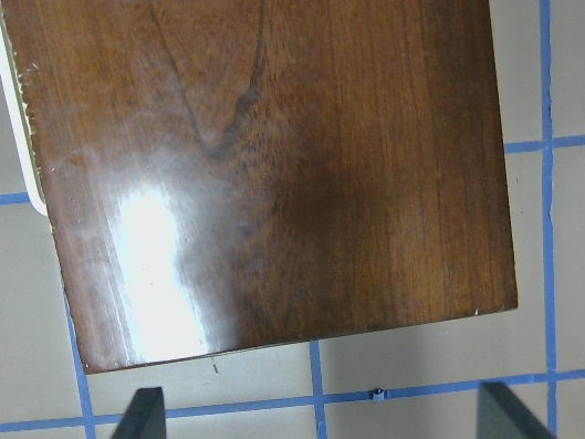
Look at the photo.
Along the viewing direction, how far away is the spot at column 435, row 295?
30.3 cm

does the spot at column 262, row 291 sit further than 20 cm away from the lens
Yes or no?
Yes

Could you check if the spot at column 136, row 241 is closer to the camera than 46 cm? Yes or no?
Yes

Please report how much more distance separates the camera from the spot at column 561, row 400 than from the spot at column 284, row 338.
23.8 cm

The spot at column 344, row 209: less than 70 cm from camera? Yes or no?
Yes

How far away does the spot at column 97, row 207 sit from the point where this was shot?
28.8 cm

